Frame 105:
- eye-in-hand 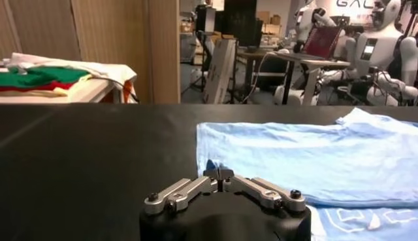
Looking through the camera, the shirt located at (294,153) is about 34.6 cm away.
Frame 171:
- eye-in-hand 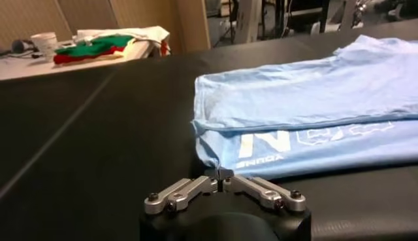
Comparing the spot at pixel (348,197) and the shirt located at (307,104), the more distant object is the shirt located at (307,104).
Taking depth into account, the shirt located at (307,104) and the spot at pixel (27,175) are 41.4 cm apart.
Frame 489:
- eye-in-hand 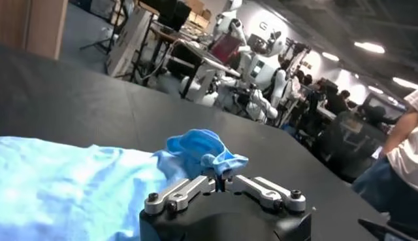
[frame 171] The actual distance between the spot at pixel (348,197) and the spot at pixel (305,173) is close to 5.0 cm.
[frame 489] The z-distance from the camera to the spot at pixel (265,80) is 194.2 cm.
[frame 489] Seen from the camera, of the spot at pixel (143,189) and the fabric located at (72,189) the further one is the spot at pixel (143,189).
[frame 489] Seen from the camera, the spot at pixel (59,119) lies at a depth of 32.0 cm.
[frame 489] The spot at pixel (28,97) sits 32.7 cm from the camera.
